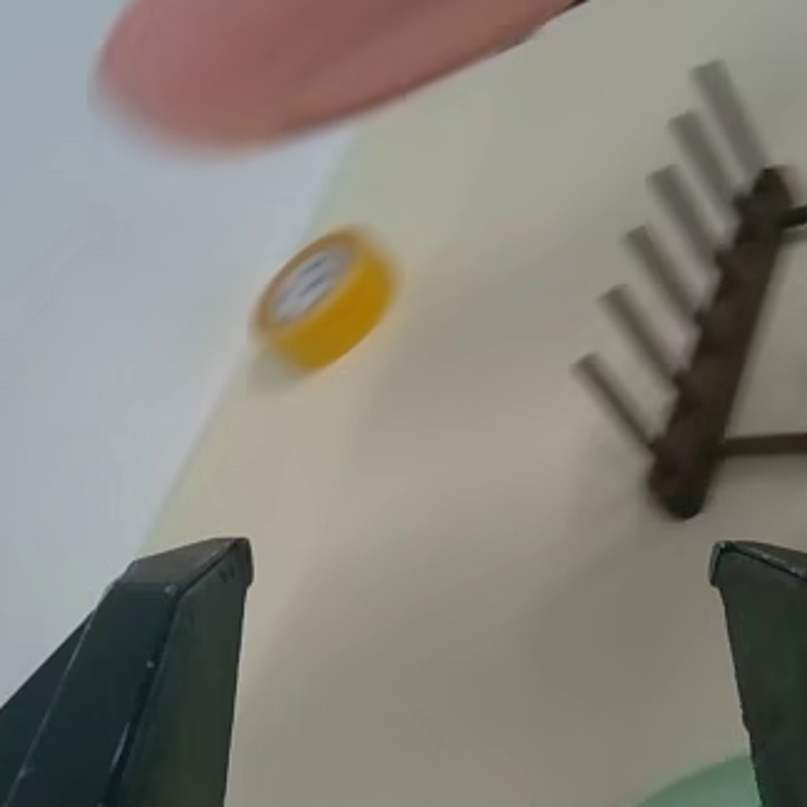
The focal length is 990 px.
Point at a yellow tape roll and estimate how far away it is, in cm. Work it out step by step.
Position in the image: (320, 307)
Opposite edges: (276, 350), (376, 249)
Size in pixels = √((376 - 276)² + (350 - 249)²) = 142 px
Physical size ≈ 9.9 cm
Depth = focal length · physical size / size in pixels = 990 · 9.9 / 142 = 69.0 cm
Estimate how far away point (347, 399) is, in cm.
65.0
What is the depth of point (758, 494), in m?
0.401
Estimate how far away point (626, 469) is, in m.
0.453
